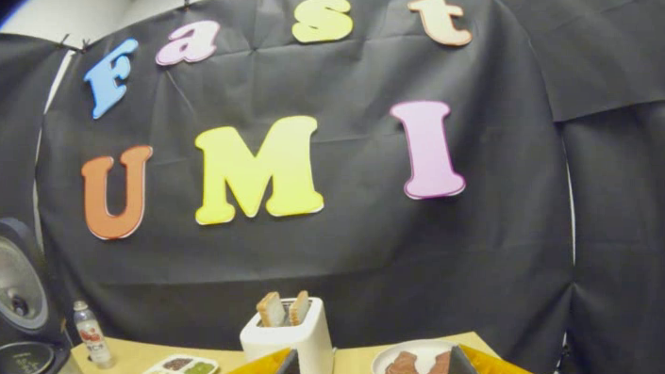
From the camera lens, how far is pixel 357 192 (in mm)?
797

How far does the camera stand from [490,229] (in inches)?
29.37

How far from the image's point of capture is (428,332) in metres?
0.717

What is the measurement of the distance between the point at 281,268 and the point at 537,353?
2.835 ft

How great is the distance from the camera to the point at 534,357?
0.661m

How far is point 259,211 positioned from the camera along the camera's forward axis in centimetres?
81.1

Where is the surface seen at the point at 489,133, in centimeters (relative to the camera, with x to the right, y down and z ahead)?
(44.6, -19.5, 79.5)

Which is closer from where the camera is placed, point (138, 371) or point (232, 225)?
point (138, 371)

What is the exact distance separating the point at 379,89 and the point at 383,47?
197mm

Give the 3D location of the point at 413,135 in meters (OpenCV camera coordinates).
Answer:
(0.217, -0.166, 0.805)

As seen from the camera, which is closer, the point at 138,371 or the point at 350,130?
the point at 138,371

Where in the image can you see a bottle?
[89,332]

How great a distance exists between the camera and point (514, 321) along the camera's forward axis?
0.689 metres

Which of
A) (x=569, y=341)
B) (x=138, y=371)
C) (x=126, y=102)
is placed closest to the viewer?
(x=138, y=371)

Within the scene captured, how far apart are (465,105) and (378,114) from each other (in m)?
0.253

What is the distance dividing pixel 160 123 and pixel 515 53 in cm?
118.9

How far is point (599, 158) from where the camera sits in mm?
604

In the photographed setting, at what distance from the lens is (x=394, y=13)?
91.0 centimetres
